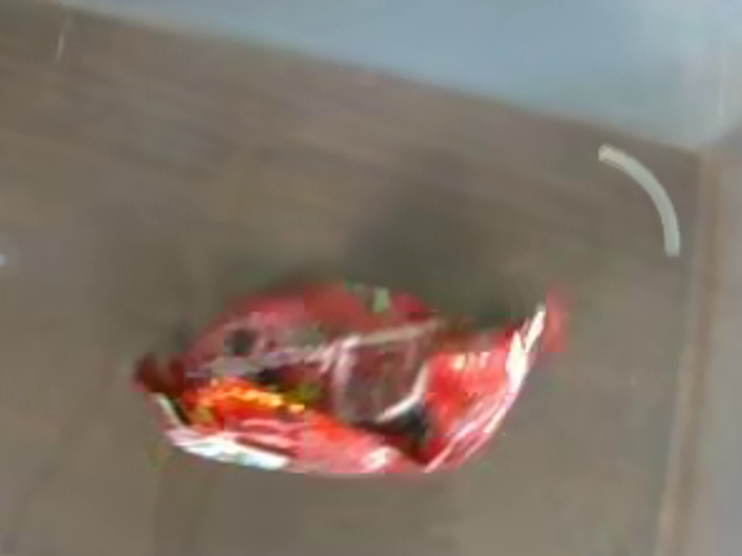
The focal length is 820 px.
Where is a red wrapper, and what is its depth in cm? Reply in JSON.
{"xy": [338, 381], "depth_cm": 19.6}
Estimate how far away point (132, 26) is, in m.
0.252
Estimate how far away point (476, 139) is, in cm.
25.4
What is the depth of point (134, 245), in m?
0.238
